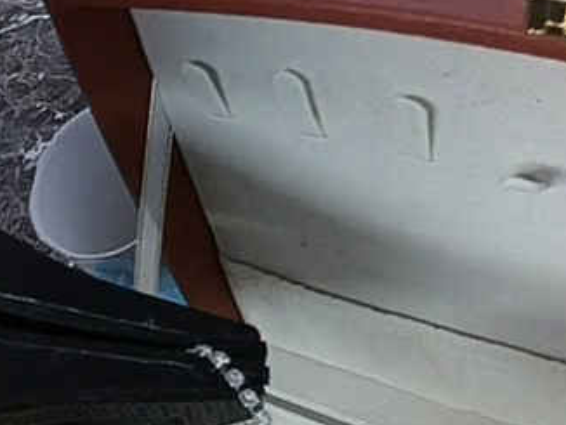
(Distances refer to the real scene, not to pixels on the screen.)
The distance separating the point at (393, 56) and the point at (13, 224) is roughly 359 mm.
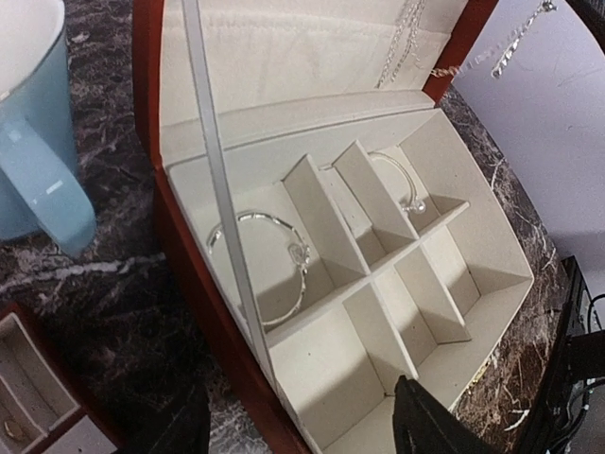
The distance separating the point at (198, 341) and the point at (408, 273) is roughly 148 mm.
